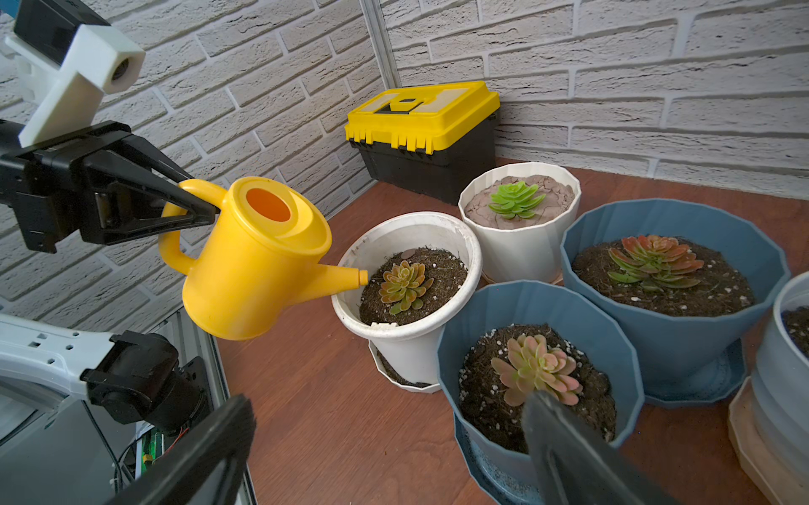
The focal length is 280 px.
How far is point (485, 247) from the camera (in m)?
0.359
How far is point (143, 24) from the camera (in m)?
0.513
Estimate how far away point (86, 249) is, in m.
0.557
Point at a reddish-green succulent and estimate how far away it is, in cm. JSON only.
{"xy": [404, 285], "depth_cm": 32.2}
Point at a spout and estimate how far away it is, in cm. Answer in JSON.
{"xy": [337, 280], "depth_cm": 28.1}
